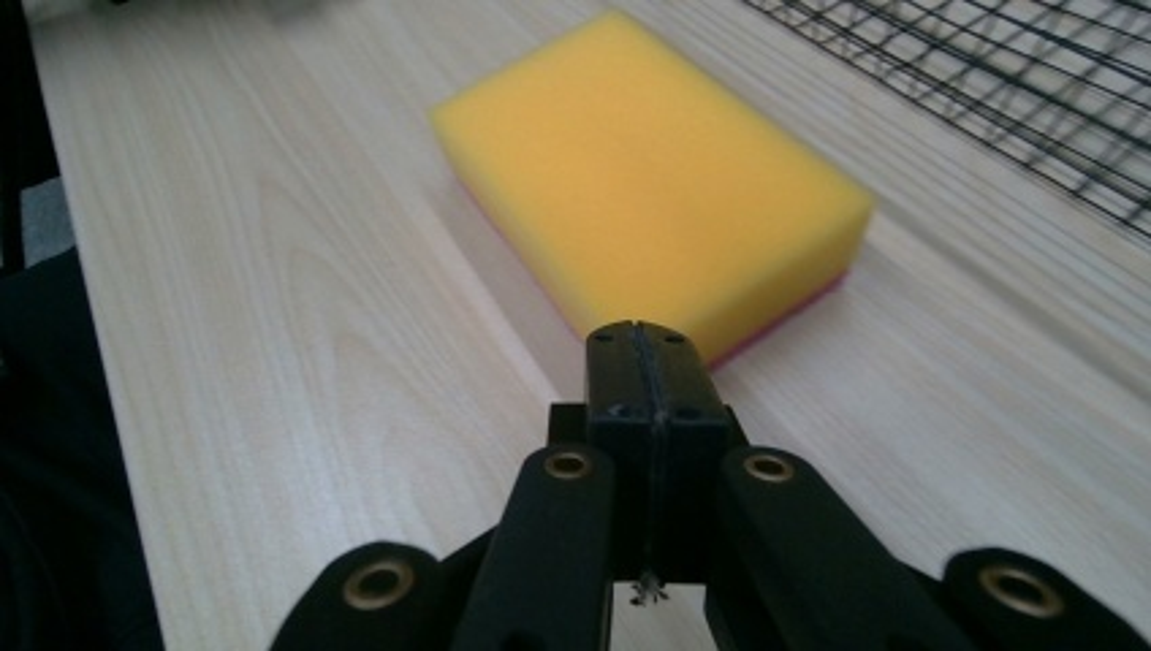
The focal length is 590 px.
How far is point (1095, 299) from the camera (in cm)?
14.3
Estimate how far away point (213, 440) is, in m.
0.167
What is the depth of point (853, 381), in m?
0.143
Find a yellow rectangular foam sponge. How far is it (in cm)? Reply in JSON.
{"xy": [682, 223], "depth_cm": 13.8}
